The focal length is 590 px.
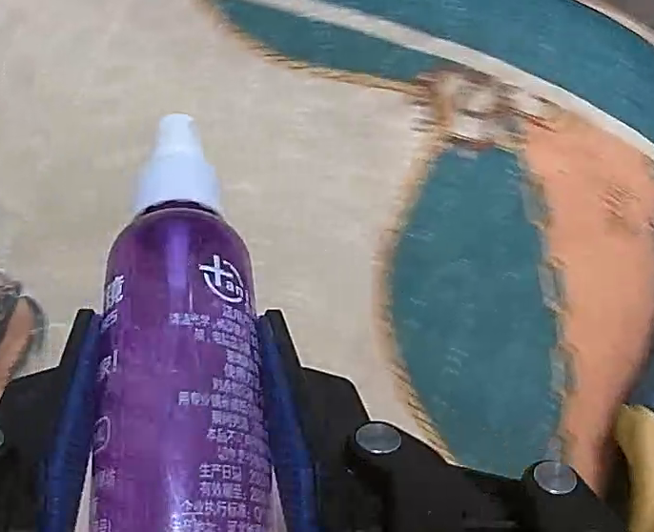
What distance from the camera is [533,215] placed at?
0.186 metres

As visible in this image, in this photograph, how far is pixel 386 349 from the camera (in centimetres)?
17.5

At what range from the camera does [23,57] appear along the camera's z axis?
0.177 m

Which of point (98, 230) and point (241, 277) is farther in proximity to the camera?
point (98, 230)

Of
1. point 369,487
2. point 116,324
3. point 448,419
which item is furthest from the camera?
point 448,419

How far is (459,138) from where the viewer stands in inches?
7.35

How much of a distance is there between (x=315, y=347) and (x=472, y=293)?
0.051 meters

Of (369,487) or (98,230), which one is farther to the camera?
(98,230)

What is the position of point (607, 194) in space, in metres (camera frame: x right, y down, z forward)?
(0.102, -0.021, 0.192)

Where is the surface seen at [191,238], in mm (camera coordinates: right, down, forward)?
(-26, -5, 113)

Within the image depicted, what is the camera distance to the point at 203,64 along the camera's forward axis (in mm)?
184

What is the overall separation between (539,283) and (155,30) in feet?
0.505

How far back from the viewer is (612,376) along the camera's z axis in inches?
7.06

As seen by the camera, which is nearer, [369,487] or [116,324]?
[369,487]

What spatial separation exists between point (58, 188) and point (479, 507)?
15.7cm

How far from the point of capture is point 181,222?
115 mm

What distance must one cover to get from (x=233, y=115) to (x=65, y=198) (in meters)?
0.061

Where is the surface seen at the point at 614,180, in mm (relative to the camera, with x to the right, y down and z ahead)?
(106, -26, 193)

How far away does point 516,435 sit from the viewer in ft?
0.565

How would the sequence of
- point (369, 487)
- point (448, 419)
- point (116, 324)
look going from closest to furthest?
point (369, 487) → point (116, 324) → point (448, 419)

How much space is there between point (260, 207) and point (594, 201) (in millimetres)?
116

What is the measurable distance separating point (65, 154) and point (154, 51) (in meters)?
0.047

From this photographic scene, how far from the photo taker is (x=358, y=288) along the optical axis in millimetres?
178
